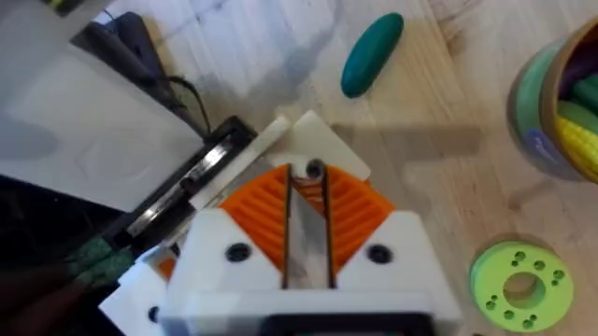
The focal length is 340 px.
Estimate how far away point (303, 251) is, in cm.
38.2
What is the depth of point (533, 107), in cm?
27.2
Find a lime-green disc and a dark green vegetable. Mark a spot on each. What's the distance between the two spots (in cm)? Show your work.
Lime-green disc: at (528, 312), depth ≈ 33.3 cm
Dark green vegetable: at (377, 42), depth ≈ 32.2 cm
Gap in the image plane ≈ 30.0 cm
Depth gap = 33.3 - 32.2 = 1.1 cm
Total distance = √(gap in the image plane² + depth gap²) = √(30.0² + 1.1²) = 30.0 cm
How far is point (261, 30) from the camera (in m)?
0.36
